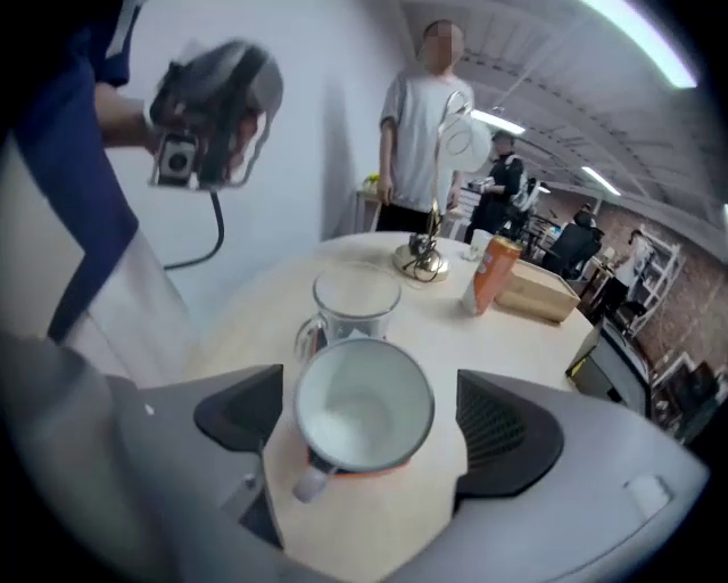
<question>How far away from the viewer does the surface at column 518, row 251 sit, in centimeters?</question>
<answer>It's 23.5 cm away.</answer>
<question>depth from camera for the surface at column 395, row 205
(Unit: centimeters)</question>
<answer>89.9 cm, roughly.</answer>
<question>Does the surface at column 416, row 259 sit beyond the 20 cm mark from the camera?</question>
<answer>Yep.</answer>
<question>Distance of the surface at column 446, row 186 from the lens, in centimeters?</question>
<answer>Approximately 74.5 cm.</answer>
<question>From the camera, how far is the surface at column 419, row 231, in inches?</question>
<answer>Roughly 35.9 in.</answer>
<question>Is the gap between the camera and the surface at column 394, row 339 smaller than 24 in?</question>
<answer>Yep.</answer>
